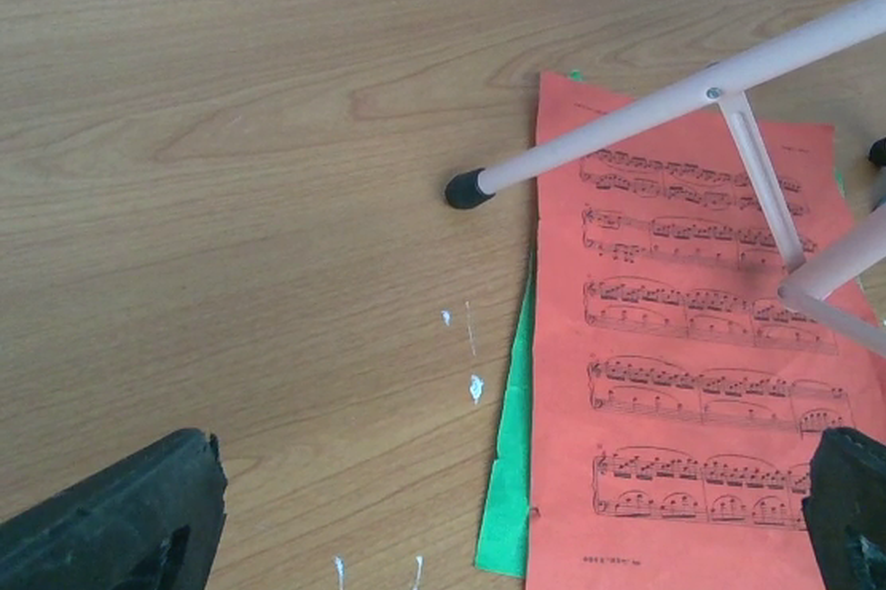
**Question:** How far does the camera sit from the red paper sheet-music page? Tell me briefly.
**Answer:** I'd estimate 31.8 cm.

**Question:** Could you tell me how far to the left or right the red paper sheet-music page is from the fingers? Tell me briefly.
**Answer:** Maybe 9.1 cm to the right.

